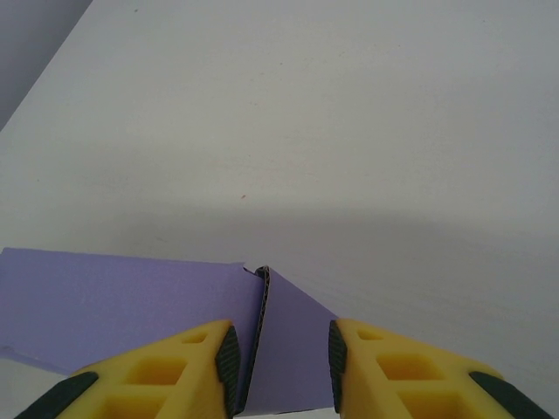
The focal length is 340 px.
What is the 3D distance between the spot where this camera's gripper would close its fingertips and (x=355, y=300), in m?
0.102

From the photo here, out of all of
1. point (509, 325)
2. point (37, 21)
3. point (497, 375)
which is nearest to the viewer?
point (497, 375)

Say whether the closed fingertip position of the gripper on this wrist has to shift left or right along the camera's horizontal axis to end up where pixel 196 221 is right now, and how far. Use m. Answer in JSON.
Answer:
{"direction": "left", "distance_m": 0.065}

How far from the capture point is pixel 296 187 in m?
0.234

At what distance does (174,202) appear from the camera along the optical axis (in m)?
0.277

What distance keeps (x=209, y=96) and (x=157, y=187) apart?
98 millimetres

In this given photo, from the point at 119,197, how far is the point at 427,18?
0.965 ft

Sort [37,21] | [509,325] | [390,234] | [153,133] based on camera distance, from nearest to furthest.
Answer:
1. [509,325]
2. [390,234]
3. [153,133]
4. [37,21]

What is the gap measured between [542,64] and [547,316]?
14.7 centimetres

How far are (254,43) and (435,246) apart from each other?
0.254 metres

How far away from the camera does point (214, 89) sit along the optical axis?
0.321 meters

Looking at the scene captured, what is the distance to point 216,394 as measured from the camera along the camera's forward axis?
72 millimetres

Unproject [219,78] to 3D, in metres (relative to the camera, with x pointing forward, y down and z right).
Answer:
(0.325, -0.125, -0.059)

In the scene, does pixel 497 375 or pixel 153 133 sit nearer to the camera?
pixel 497 375

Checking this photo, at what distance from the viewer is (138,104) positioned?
1.196 feet

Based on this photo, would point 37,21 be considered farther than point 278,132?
Yes

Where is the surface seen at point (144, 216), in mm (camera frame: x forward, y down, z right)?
(285, 7, -115)

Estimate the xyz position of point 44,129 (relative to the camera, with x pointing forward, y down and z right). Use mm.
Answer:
(435, -102, -305)

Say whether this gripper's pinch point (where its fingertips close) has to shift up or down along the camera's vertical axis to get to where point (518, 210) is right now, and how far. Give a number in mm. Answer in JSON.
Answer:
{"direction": "up", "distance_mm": 35}

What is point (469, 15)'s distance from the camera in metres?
0.237

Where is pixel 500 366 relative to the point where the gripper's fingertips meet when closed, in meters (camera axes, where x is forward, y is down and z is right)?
(0.055, 0.034, 0.096)

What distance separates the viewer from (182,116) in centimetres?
32.3

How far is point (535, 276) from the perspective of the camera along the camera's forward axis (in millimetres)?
157

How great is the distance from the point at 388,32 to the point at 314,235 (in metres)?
0.171

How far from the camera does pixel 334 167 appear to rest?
0.751 ft

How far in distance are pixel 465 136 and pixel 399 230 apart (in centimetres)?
7.0
